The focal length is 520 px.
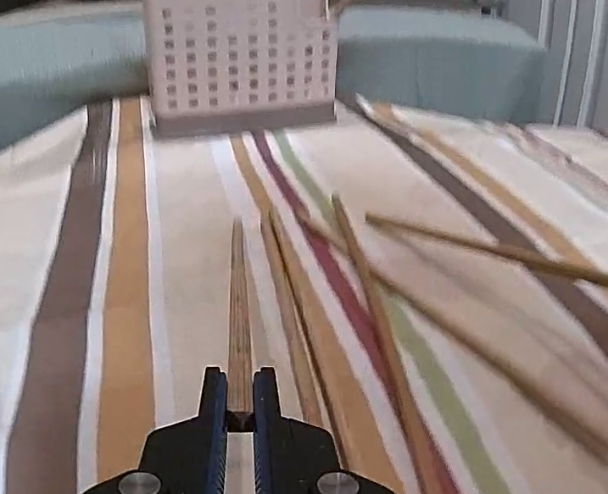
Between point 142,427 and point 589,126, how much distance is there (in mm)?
1006

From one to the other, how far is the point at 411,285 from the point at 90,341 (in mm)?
179

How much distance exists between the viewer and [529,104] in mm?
739

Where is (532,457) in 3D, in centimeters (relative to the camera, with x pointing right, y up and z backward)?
(10.1, -8.8, -19.6)

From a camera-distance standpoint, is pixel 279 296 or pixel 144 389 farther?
pixel 279 296

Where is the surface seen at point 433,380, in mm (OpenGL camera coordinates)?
(62, -61, -234)

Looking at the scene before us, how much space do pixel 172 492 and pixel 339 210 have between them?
304 millimetres

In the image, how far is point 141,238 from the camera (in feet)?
1.075

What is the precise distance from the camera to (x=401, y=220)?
360 millimetres

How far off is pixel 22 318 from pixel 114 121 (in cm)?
31.9

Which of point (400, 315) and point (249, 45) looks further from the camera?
point (249, 45)

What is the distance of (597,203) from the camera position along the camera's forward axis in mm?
415

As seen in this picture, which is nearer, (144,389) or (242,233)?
(144,389)

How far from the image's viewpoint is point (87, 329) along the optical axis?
24.9cm

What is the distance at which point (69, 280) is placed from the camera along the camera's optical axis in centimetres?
28.4

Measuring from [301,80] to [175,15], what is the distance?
0.139 meters

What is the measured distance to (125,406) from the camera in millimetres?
209

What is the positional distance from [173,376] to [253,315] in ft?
0.188

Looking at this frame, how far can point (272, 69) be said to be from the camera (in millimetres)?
476

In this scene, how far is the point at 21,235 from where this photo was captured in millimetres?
323

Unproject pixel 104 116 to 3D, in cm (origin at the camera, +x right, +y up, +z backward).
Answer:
(-21.8, 14.7, -53.5)

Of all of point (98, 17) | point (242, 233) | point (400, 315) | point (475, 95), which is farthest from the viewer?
point (475, 95)

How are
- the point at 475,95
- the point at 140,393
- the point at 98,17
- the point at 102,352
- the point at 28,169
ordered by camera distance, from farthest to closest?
the point at 475,95 → the point at 98,17 → the point at 28,169 → the point at 102,352 → the point at 140,393
